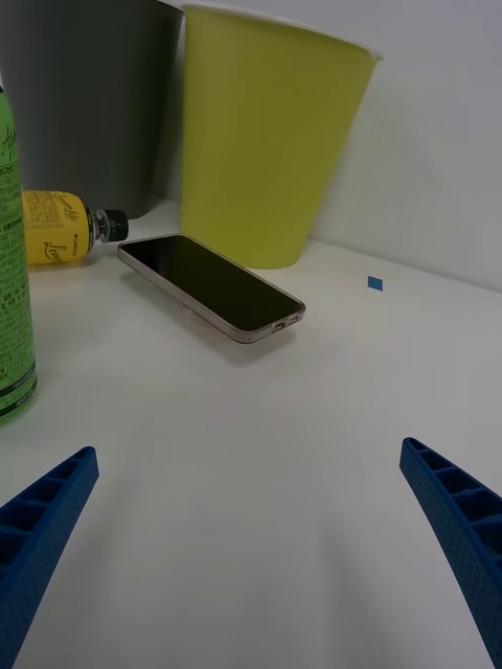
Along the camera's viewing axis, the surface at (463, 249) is 23 in out.
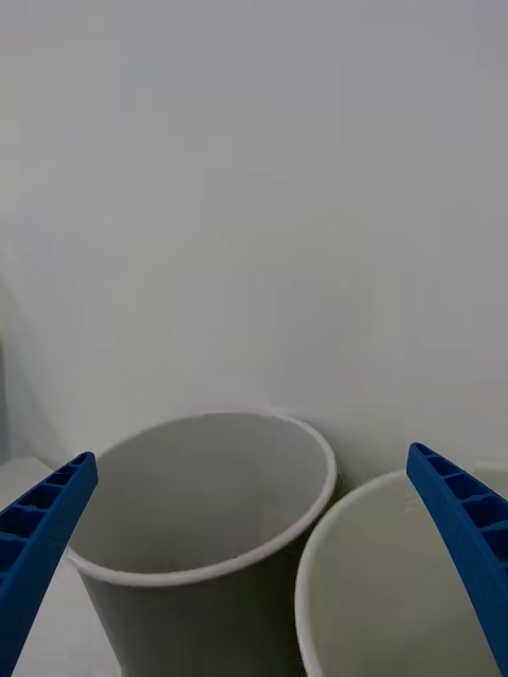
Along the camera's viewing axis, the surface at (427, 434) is 12 in out.
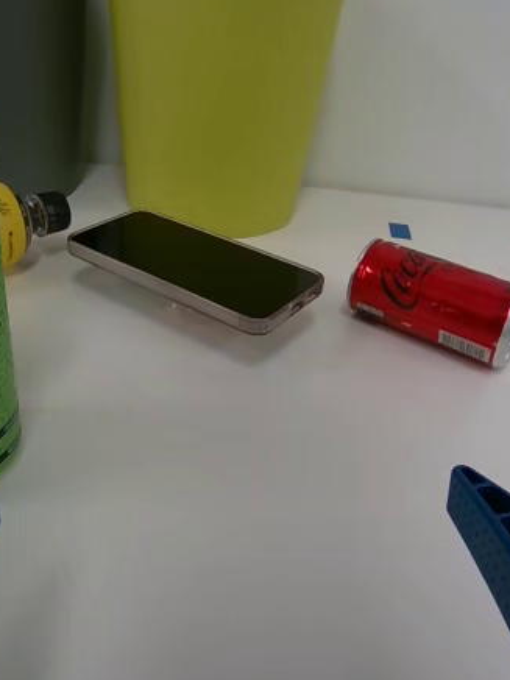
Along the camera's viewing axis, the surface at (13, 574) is 9 in out.
